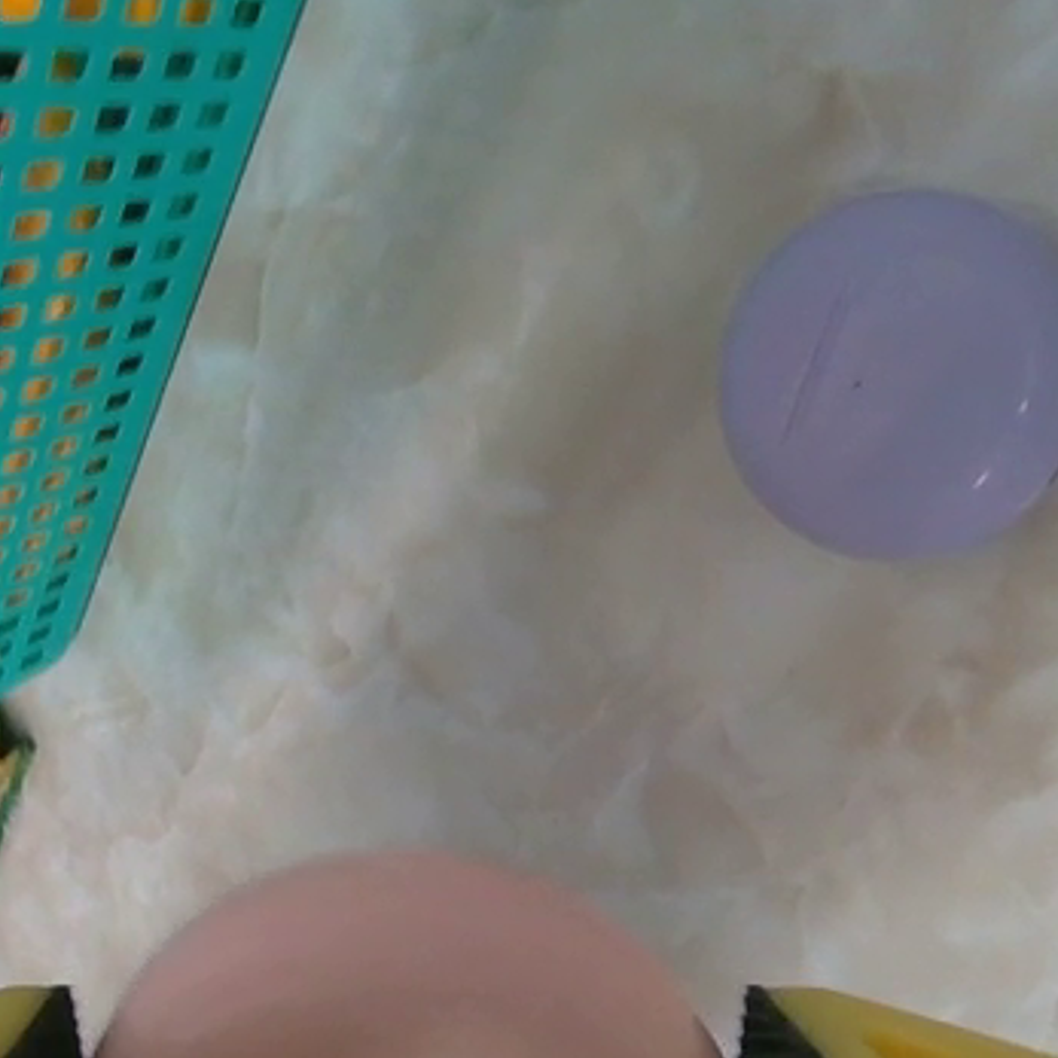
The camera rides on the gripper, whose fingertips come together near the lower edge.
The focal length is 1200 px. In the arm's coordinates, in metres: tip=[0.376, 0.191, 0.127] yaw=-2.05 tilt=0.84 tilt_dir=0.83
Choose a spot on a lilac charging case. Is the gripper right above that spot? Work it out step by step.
Lilac charging case: pixel (910, 346)
Going straight down, the gripper lands at: (414, 1048)
Offset right in the picture ~ -0.010 m, after correcting for the viewing angle (in raw pixels, the point is right of the landing spot)
Offset up in the picture ~ 0.050 m
Picture right, in the arm's axes = (cos(yaw), sin(yaw)) = (cos(-2.05), sin(-2.05)) = (-0.461, -0.887)
Picture up, in the arm's axes = (-sin(yaw), cos(yaw)) = (0.887, -0.461)
Move = offset right * picture right + offset up * picture up = -0.010 * (-0.461, -0.887) + 0.050 * (0.887, -0.461) = (0.049, -0.014) m
New position = tip + move = (0.376, 0.191) + (0.049, -0.014) = (0.425, 0.177) m
Distance to move = sqrt(0.049**2 + (-0.014)**2) = 0.051 m
Lined up (within 0.02 m)? 0.051 >= 0.02, so no
